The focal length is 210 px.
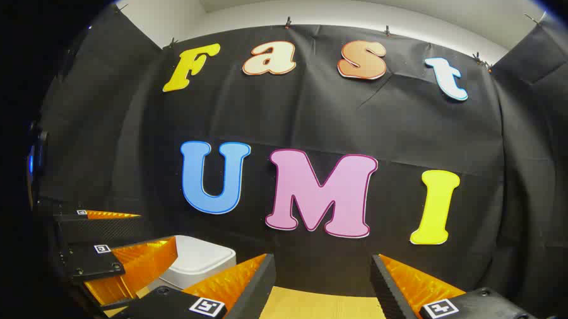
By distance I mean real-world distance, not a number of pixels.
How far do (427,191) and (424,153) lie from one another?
0.15 metres

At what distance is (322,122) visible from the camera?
2.165ft

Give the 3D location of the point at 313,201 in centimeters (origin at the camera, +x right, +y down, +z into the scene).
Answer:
(9.0, 14.9, 61.3)

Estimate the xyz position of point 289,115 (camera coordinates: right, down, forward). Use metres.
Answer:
(0.017, -0.178, 0.697)

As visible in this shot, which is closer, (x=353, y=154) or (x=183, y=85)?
(x=353, y=154)

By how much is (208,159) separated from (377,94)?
0.68m

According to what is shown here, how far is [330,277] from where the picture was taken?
58.6 cm

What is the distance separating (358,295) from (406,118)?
2.538ft

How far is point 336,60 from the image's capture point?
27.95 inches

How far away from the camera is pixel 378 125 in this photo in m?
0.61

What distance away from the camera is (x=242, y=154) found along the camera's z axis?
706 mm

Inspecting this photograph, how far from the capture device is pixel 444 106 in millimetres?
566

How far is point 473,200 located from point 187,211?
3.662 ft

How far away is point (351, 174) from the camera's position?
59.8 centimetres

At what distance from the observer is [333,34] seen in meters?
0.74

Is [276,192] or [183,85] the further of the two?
[183,85]

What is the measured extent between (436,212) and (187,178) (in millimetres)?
934

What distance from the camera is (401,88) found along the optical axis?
62.3 cm

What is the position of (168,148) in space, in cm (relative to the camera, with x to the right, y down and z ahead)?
(-51.9, -6.7, 78.7)

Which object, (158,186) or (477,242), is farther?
(158,186)

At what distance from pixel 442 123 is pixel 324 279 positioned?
0.79 m
